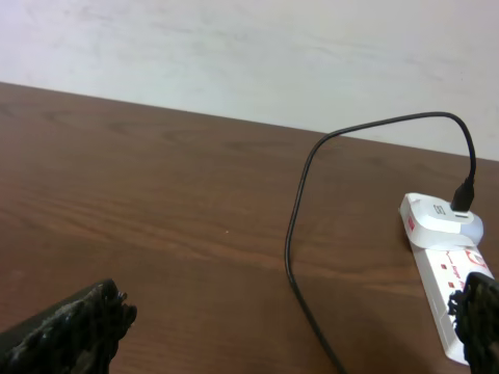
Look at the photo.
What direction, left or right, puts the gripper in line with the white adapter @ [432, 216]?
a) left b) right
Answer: b
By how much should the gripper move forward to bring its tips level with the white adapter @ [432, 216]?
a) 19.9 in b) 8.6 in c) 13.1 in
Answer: b
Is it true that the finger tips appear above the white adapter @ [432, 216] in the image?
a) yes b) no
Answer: b
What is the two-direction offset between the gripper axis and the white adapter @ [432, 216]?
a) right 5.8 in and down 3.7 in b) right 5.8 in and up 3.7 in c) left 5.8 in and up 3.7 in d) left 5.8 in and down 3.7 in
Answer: a
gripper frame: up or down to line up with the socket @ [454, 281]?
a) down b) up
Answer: a
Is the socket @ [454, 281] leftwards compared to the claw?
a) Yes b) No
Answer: b
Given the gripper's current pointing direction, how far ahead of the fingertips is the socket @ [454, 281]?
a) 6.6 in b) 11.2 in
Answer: a
